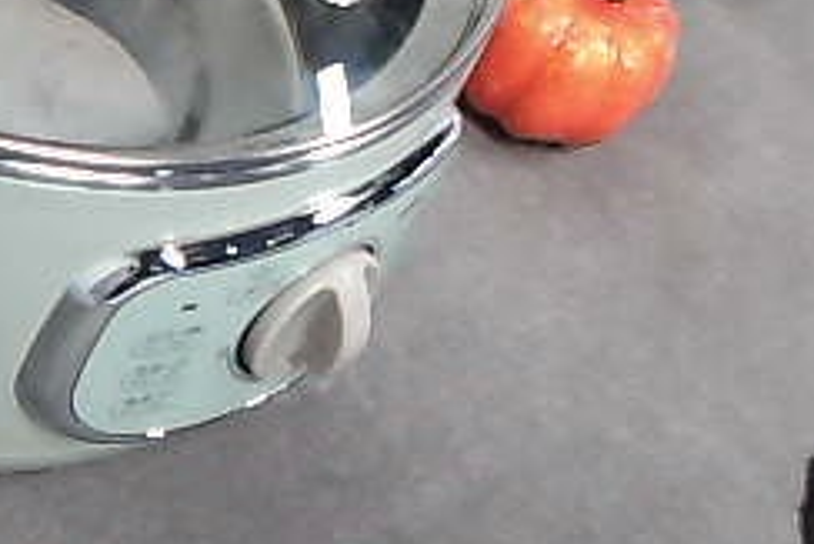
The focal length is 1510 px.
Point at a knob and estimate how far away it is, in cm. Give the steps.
Location: (315, 322)
Opposite edges: (244, 370), (372, 290)
Span in the image = sqrt((372 - 244)^2 + (370 - 290)^2) = 151 px
Actual span ≈ 3.4 cm
Distance = focal length * actual span / span in the image = 1510 * 3.4 / 151 = 34.0 cm
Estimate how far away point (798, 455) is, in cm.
49.6
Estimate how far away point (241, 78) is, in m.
0.451
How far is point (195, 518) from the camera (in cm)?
40.4
